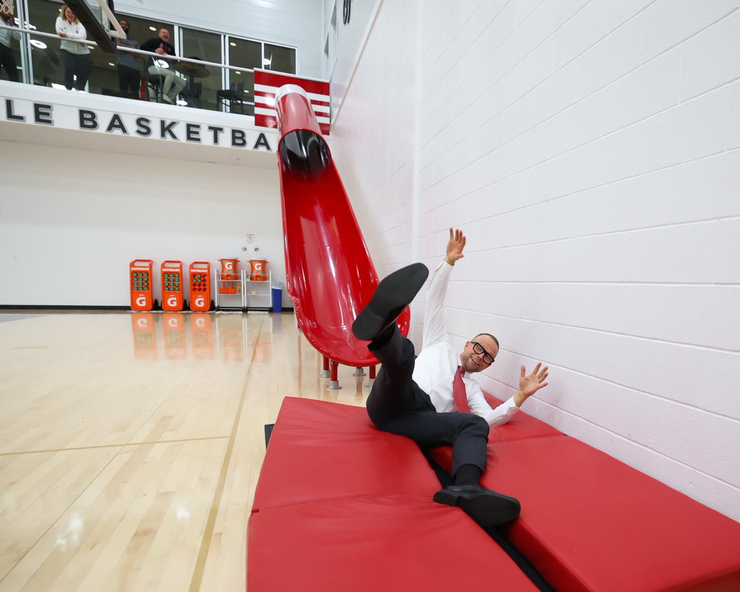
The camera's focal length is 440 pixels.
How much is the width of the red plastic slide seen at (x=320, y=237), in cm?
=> 81.0 centimetres
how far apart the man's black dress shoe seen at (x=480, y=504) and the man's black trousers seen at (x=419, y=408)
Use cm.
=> 73.3 centimetres
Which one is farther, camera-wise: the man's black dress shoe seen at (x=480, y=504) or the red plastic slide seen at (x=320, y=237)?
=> The red plastic slide
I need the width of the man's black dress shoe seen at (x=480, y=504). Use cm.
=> 12.3 centimetres
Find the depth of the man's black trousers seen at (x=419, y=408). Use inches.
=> 89.2 inches
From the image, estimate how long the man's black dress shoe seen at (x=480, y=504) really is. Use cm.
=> 29.7 centimetres
